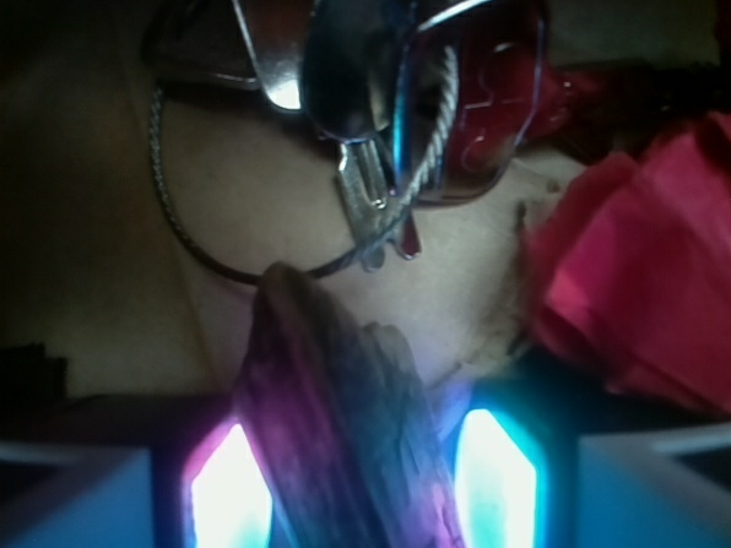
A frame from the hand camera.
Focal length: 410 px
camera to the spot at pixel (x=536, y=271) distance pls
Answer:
63 mm.
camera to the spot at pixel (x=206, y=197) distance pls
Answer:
62 mm.
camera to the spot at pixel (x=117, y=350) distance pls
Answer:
59 mm.
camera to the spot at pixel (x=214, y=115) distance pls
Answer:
63 mm.
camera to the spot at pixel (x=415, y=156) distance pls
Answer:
56 mm.
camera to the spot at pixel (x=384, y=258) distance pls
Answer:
63 mm.
